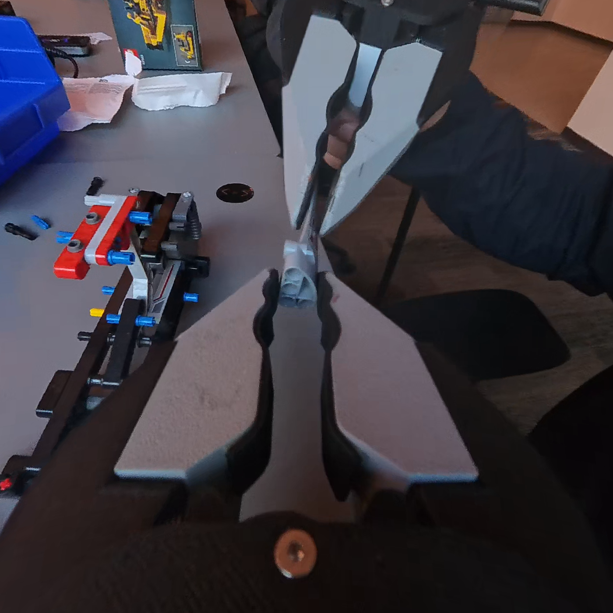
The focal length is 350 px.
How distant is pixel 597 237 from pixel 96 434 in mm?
377

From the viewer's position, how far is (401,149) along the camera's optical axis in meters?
0.158

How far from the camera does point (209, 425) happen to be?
0.072 m

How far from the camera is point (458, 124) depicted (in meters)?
0.271

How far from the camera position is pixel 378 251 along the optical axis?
4.966 feet

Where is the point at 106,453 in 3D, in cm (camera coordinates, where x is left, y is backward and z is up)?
(3.8, -6.6, -2.8)

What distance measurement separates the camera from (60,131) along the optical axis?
39.9cm

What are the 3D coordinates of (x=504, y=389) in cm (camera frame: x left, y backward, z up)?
(-60.9, -110.5, -25.6)

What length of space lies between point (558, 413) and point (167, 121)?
0.505 metres

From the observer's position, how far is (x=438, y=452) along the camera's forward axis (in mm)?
68

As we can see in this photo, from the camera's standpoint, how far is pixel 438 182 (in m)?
0.301

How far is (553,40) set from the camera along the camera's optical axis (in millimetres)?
4446

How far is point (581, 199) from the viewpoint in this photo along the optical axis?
0.296 m

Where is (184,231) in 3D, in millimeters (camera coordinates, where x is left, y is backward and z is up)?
(72, -208, 44)

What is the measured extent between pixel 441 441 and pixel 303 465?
117 mm

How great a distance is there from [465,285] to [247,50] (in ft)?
3.613
